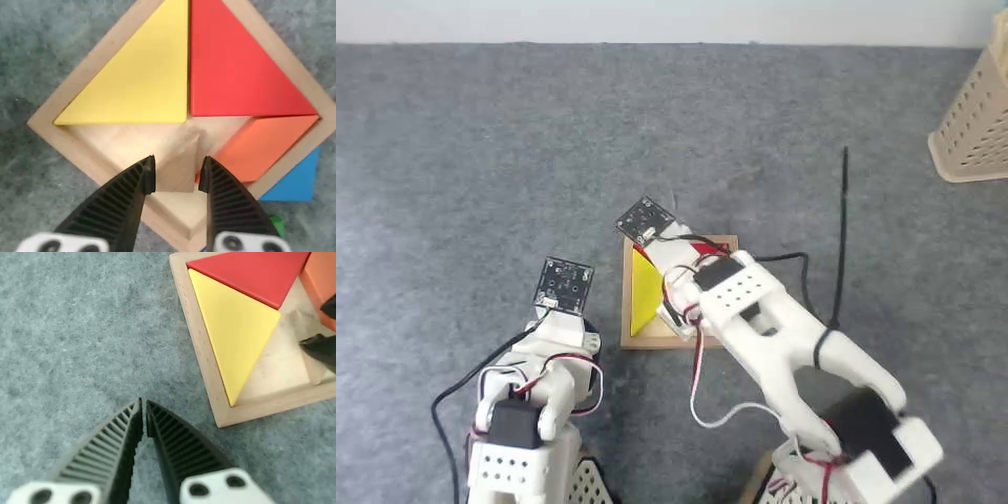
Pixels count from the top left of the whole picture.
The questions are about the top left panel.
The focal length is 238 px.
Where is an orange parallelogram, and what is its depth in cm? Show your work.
Position in the image: (257, 147)
Edges: (249, 120), (283, 154)
Apparent size = √((283 - 249)² + (154 - 120)²) = 48 px
True size ≈ 2.6 cm
Depth = focal length · true size / apparent size = 238 · 2.6 / 48 = 12.9 cm
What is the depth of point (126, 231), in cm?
8.5
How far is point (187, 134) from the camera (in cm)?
13.7
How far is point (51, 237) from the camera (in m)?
0.073
